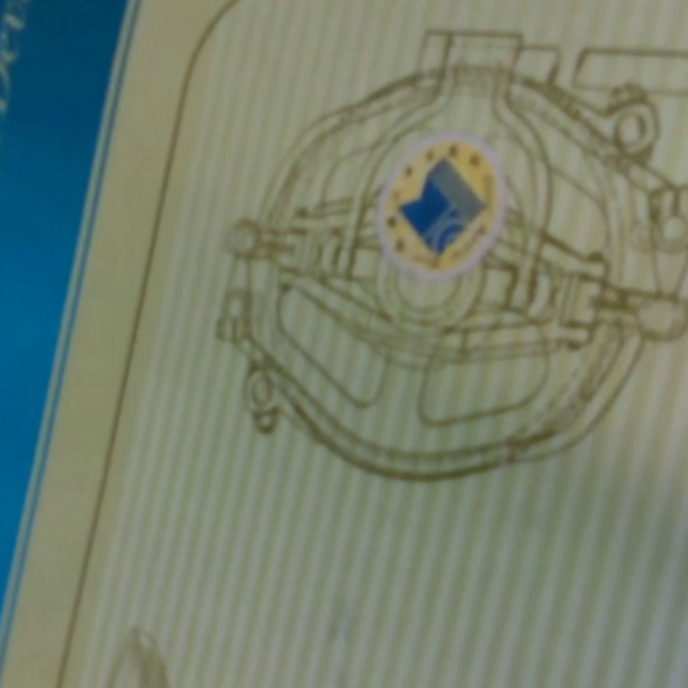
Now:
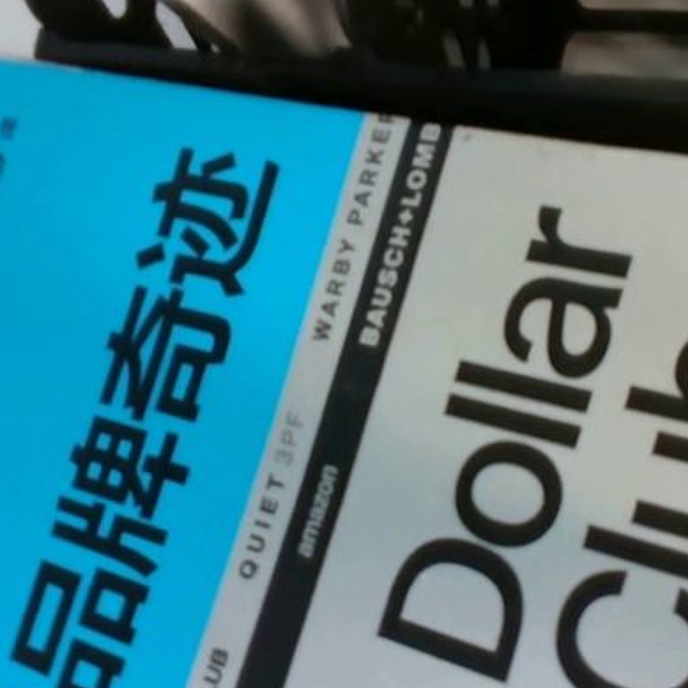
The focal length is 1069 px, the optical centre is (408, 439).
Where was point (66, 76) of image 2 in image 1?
out of view
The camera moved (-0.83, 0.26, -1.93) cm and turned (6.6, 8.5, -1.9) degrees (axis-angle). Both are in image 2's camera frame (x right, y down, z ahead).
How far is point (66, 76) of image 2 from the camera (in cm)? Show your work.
Same point in image 1: out of view, so can't triangulate
Depth ≈ 21.8 cm
